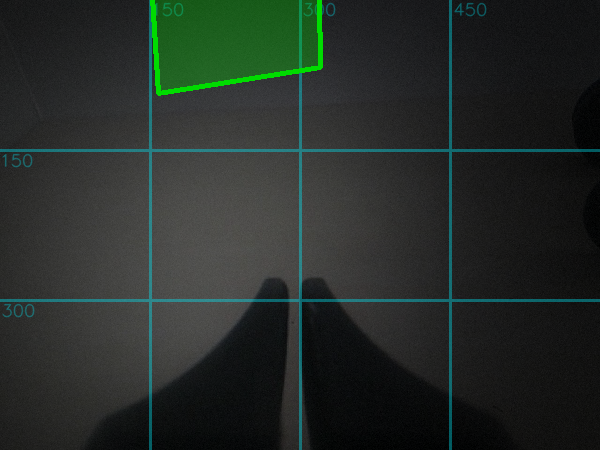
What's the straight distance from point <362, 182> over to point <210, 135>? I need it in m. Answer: roughly 0.237 metres
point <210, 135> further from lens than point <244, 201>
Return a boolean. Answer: true
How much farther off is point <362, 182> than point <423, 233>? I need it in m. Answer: roughly 0.078 metres
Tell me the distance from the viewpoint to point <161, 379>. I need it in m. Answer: roughly 0.309 metres
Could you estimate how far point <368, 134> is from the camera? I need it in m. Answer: roughly 0.571 metres
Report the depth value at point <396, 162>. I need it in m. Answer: roughly 0.510 metres
